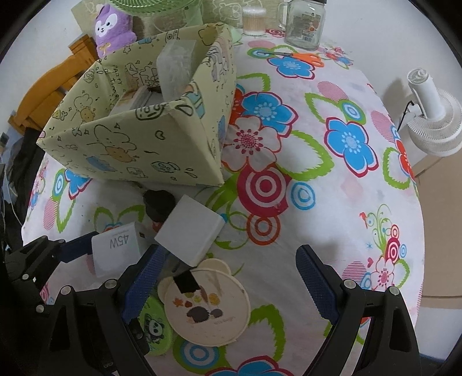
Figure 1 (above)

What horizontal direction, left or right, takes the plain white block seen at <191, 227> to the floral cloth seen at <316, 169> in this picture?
Right
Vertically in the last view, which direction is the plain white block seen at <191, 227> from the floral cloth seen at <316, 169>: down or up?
Down
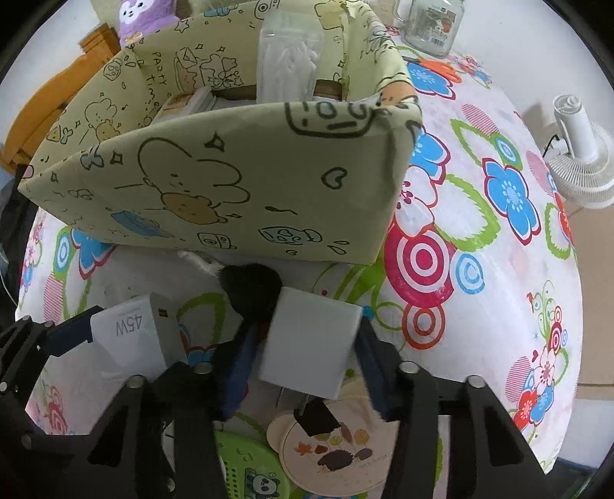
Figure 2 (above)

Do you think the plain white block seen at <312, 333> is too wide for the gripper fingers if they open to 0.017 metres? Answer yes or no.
Yes
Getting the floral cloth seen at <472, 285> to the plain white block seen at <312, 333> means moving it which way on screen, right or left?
Left
